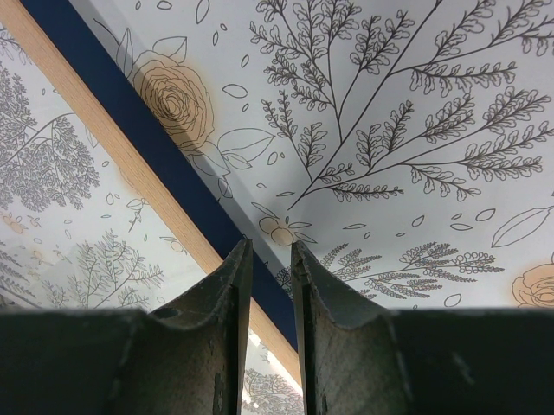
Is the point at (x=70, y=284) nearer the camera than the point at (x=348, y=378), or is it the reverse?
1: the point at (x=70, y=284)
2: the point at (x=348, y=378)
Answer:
2
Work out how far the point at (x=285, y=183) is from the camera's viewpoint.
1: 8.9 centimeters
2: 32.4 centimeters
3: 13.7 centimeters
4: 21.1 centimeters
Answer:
3
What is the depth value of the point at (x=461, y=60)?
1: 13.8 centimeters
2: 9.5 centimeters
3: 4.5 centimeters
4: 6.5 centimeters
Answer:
2
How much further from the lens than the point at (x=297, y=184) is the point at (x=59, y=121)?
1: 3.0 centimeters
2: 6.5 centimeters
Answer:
1
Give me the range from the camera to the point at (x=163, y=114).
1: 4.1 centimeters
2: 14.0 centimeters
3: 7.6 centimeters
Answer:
2
